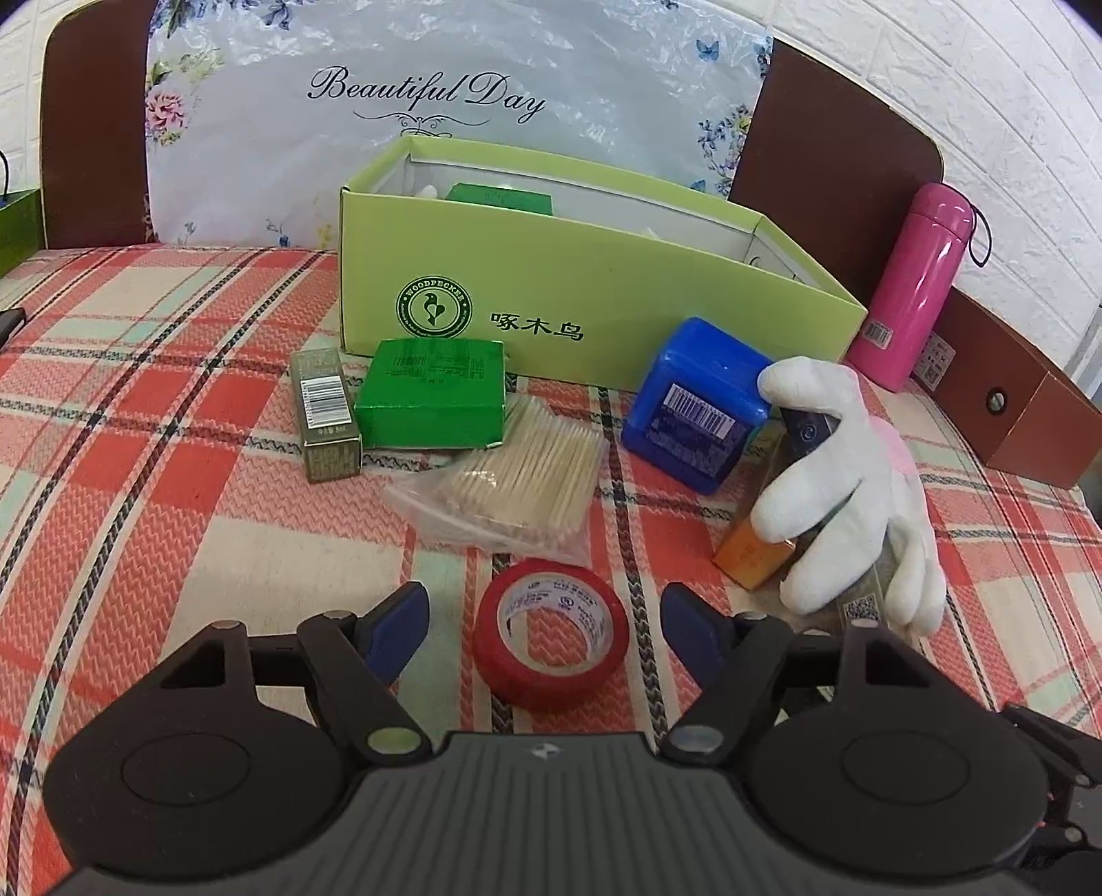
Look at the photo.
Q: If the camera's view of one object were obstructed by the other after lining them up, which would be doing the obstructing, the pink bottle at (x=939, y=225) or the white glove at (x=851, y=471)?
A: the white glove
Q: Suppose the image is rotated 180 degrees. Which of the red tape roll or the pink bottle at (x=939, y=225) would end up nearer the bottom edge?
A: the pink bottle
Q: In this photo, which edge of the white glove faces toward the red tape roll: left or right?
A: left
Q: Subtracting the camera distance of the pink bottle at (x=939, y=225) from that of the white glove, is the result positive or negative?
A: negative
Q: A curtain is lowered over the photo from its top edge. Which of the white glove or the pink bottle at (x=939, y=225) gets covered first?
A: the pink bottle
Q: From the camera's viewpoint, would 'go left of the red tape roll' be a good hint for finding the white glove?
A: no
